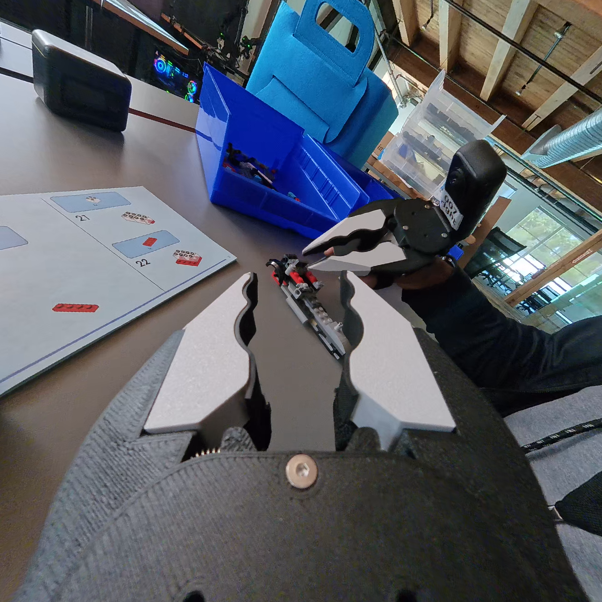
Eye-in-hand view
I need to know if the grey table seen at (156,156) is closer than 10 cm to the camera.
Options: No | Yes
No
Distance of the long lego model seen at (306,302) from the lens?
Options: 12.1 cm | 56.0 cm | 120.3 cm | 26.0 cm
26.0 cm
Guess how far the spot at (459,396) is from the lens.
Options: 13.2 cm | 6.8 cm
6.8 cm
Compute the depth of the spot at (287,52) in camera coordinates.
Options: 156.0 cm | 79.5 cm | 111.4 cm | 56.7 cm
56.7 cm
distance from camera to the spot at (8,450)?
Options: 10.2 cm | 5.9 cm | 17.6 cm | 30.3 cm
10.2 cm
Depth to the spot at (44,201), please.
Options: 6.9 cm | 11.4 cm | 18.9 cm | 4.1 cm
18.9 cm
Estimate depth: the spot at (6,262).
Options: 8.4 cm | 14.6 cm
14.6 cm
What depth does the camera see the spot at (402,330) at?
Options: 5.5 cm | 9.1 cm | 25.0 cm | 15.1 cm
9.1 cm
